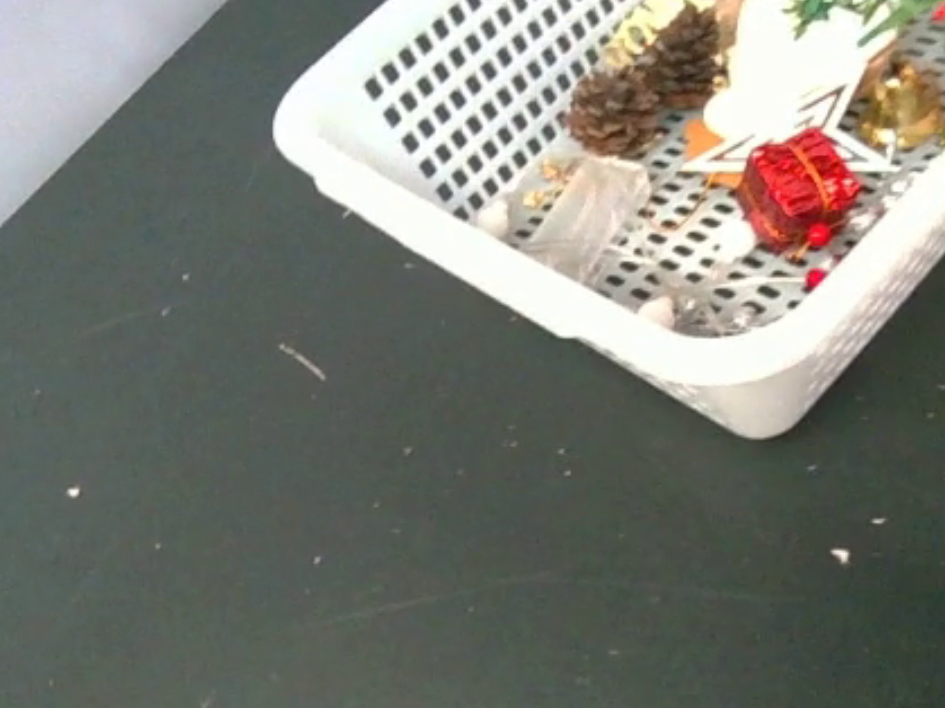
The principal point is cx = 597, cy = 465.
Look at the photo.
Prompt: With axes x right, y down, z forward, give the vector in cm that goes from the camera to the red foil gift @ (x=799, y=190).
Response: (7.7, -10.5, 33.6)

